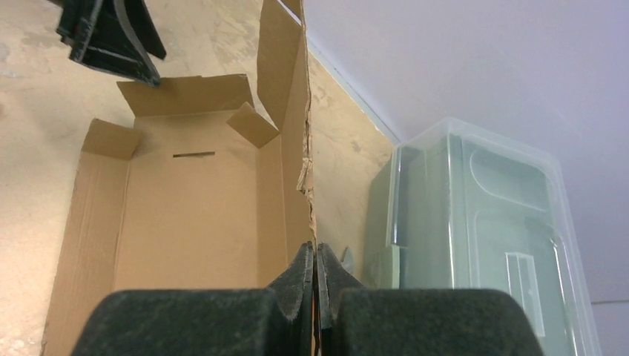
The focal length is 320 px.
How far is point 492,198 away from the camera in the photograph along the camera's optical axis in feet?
1.199

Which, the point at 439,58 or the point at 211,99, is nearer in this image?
the point at 211,99

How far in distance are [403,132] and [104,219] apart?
519 mm

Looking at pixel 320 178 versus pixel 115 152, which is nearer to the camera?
pixel 115 152

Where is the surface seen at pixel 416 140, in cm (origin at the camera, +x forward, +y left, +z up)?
(44.8, -13.3, 5.8)

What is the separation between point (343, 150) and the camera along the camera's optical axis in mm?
587

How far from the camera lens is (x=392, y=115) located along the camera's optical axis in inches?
25.29

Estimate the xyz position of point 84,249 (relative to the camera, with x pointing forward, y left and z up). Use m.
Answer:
(0.378, 0.281, -0.080)

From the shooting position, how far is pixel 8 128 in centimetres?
42.5

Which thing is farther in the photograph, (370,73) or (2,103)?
(370,73)

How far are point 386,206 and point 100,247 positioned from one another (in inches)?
14.54

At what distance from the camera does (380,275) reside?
39.6 centimetres

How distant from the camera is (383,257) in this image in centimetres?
40.2

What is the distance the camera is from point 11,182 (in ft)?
1.323

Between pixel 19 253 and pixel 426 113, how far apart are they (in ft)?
2.047

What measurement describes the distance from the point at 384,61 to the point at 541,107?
26.7cm

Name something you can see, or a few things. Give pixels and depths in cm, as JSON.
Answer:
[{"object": "paper box", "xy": [193, 215], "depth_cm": 40.8}]

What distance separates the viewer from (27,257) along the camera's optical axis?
0.380 m
